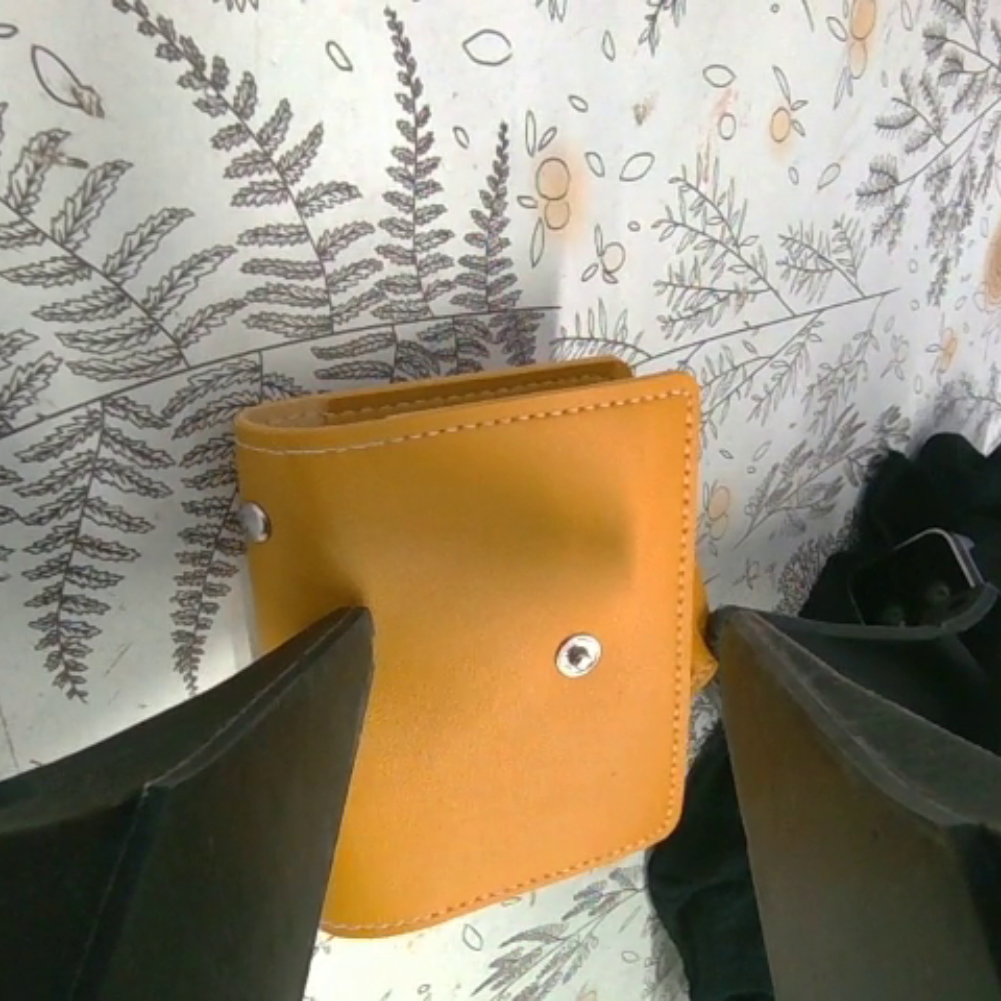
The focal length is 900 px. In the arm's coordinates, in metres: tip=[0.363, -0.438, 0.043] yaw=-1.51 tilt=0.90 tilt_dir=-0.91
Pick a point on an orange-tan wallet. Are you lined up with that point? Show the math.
Orange-tan wallet: pixel (476, 499)
Spot straight below the gripper: (511, 605)
Error right in the picture ≈ -0.004 m
Error up in the picture ≈ 0.019 m
Picture right, in the arm's axes = (cos(yaw), sin(yaw)) = (cos(-1.51), sin(-1.51)) = (0.061, -0.998)
Picture up, in the arm's axes = (-sin(yaw), cos(yaw)) = (0.998, 0.061)
Move = error right * picture right + error up * picture up = -0.004 * (0.061, -0.998) + 0.019 * (0.998, 0.061) = (0.019, 0.005) m
Goal = tip + move = (0.363, -0.438) + (0.019, 0.005) = (0.382, -0.433) m
Length of the move = sqrt(0.019^2 + 0.005^2) = 0.01965 m
Lined up (within 0.02 m)? 0.01965 < 0.02, so yes
